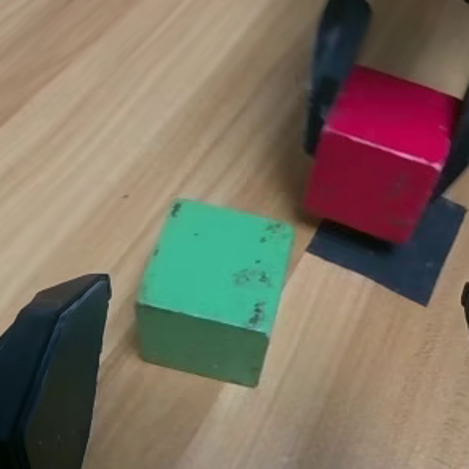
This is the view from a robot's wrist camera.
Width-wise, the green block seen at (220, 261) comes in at 3.8 centimetres.
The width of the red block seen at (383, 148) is 3.8 centimetres.
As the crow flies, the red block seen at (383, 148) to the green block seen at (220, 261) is 6.4 centimetres.
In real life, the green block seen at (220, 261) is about 5.3 centimetres long.
